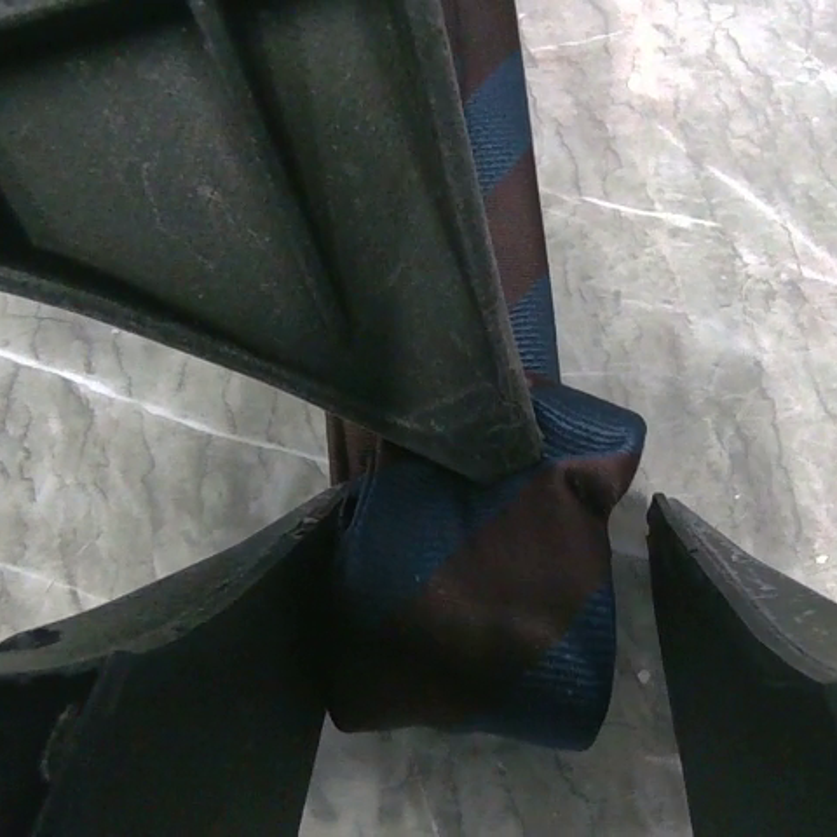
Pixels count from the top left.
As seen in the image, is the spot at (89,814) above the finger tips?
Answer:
no
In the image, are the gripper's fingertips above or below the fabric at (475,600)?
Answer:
above
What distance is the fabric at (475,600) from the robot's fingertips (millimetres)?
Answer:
about 36 mm
